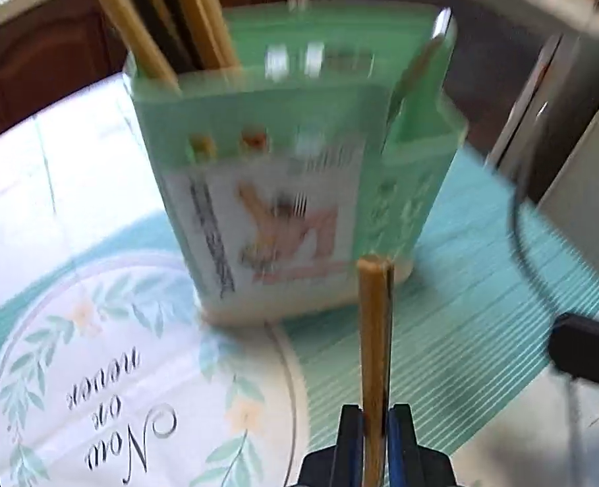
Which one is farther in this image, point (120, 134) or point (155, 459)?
point (120, 134)

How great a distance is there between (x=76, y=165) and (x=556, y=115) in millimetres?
646

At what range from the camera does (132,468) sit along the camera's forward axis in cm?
17.3

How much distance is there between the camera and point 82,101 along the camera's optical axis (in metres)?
0.39

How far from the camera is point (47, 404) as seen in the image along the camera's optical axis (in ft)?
0.63

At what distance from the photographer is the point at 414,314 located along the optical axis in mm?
231

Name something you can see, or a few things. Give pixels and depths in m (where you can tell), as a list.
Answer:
- green utensil holder (298, 186)
- tablecloth (41, 331): 0.220 m
- wooden-handled spoon (375, 358)

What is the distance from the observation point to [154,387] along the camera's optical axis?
20.1 centimetres

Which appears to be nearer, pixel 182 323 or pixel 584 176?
pixel 182 323

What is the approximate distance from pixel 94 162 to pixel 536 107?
0.59 m

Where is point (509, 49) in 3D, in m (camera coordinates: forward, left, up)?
(0.515, -0.302, 0.316)

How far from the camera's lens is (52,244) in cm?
26.3

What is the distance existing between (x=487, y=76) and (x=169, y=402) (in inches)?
25.48

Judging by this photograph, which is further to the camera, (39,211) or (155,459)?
(39,211)

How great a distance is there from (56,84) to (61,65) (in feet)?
0.13

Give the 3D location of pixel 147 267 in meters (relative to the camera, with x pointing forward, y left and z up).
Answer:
(0.250, 0.098, -0.012)

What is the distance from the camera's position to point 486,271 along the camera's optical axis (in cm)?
25.2

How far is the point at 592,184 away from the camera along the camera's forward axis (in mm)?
498
